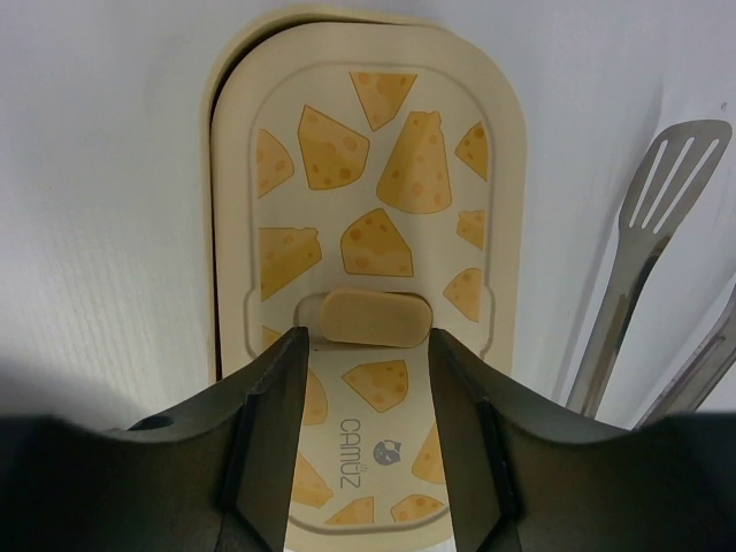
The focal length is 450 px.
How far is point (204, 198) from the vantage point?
17.7 cm

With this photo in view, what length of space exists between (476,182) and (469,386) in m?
0.076

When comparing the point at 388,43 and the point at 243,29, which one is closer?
the point at 388,43

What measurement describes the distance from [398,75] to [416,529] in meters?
0.161

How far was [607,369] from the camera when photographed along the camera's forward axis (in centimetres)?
22.3

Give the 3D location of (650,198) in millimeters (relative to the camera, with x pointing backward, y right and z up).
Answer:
(-214, 133, 40)

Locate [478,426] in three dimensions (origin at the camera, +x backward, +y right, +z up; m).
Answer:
(-0.083, 0.020, -0.027)

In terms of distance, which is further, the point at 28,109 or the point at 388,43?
the point at 28,109

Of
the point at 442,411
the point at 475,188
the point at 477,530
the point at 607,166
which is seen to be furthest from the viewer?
the point at 607,166

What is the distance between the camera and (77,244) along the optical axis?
0.170 meters

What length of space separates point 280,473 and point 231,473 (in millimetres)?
37

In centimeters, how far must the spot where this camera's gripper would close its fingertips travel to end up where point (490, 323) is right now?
4.4

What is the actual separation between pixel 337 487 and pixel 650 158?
21.2 cm

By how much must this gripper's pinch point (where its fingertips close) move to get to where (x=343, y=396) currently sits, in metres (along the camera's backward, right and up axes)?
(-0.009, -0.009, -0.021)

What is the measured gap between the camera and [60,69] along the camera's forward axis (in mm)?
155

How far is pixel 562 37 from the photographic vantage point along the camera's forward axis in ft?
0.648

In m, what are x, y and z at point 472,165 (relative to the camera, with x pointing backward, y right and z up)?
(-0.145, 0.032, 0.037)

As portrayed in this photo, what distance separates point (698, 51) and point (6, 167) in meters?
0.303

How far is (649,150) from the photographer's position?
0.737 feet

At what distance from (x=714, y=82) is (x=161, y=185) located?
266 millimetres

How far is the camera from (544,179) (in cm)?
21.4

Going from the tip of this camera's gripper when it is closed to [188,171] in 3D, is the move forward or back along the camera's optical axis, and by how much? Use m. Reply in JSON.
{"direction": "forward", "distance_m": 0.024}

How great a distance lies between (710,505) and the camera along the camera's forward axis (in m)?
0.032

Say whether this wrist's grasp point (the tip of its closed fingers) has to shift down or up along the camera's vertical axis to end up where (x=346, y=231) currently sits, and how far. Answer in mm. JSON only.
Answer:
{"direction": "up", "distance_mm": 35}

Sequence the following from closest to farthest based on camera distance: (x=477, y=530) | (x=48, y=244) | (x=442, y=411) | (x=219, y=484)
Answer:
(x=219, y=484), (x=477, y=530), (x=442, y=411), (x=48, y=244)

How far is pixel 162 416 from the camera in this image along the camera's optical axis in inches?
3.14

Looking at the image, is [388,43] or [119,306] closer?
[388,43]
